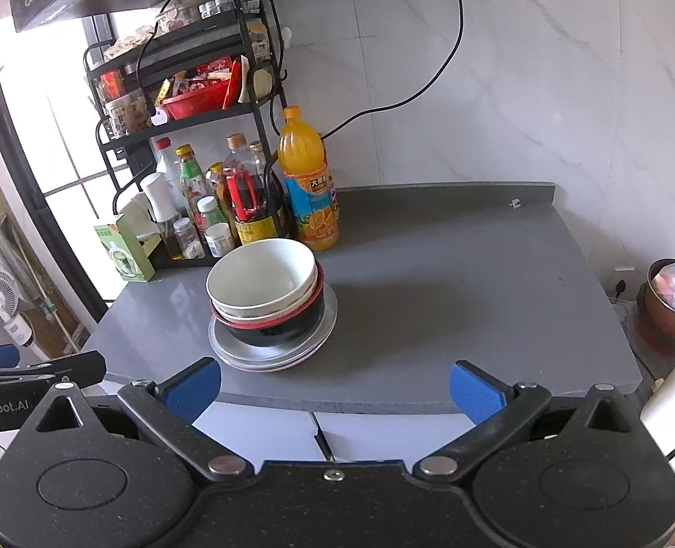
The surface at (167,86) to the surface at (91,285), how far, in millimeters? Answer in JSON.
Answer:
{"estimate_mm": 988}
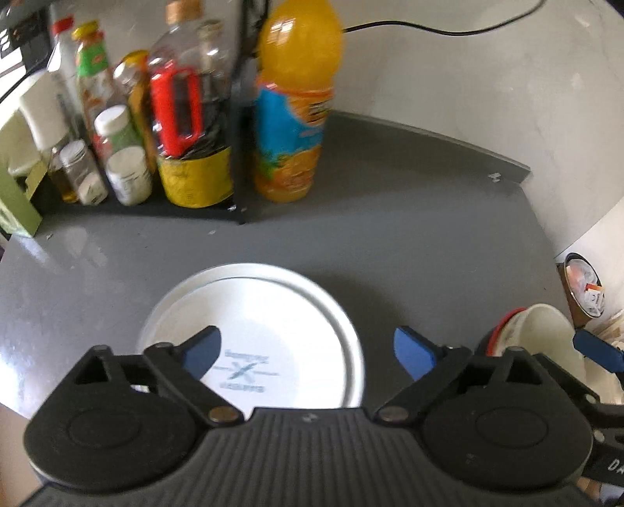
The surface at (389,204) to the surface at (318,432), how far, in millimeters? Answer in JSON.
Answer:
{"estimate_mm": 398}
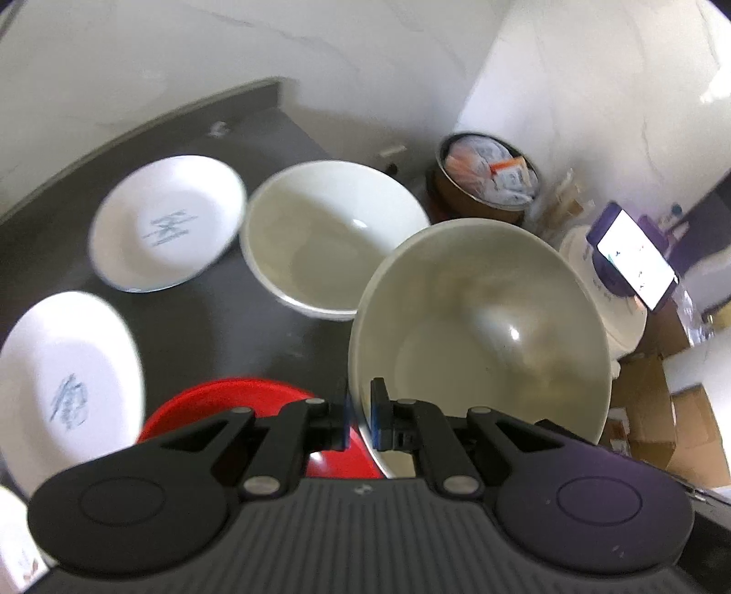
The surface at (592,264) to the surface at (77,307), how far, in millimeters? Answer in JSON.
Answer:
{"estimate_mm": 639}
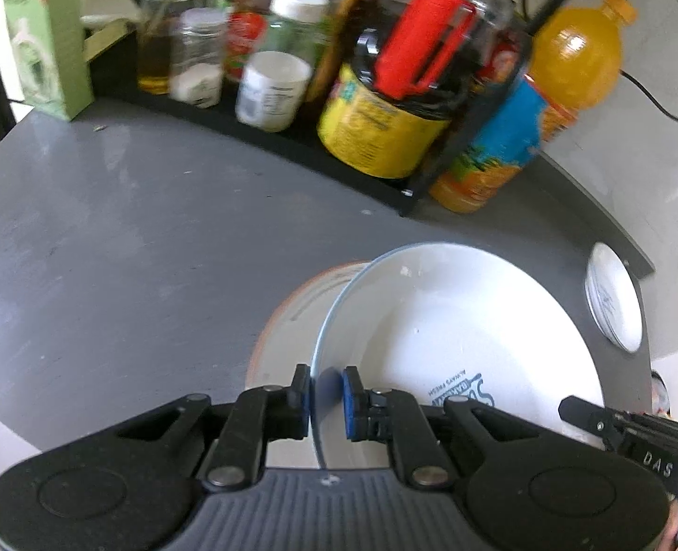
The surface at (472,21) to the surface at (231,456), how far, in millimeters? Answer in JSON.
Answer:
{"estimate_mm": 273}
